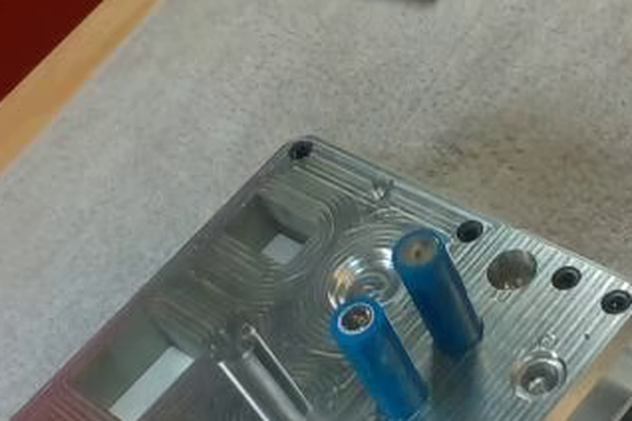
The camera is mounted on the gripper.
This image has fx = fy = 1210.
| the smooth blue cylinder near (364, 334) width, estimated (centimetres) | 1.7 |
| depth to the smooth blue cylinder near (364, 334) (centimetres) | 37.4 |
